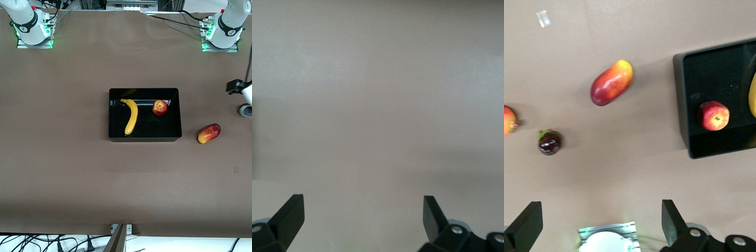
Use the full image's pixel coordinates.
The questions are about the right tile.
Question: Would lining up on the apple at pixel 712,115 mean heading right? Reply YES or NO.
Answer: YES

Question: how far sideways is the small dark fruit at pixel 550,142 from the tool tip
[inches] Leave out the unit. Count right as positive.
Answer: -6.1

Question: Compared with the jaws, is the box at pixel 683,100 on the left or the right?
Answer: right

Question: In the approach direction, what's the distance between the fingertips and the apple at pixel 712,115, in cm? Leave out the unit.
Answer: 31.6

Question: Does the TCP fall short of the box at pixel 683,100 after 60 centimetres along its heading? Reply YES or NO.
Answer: NO

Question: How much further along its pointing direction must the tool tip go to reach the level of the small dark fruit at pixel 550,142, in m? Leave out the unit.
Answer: 0.351

